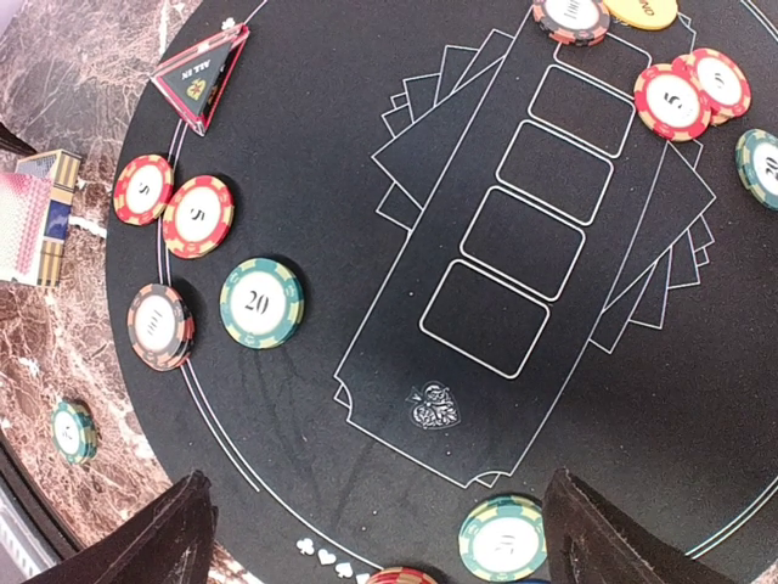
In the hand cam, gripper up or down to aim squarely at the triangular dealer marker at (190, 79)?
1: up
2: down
1
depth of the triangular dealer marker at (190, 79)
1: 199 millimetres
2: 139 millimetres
1
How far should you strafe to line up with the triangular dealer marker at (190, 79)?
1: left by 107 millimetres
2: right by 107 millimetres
1
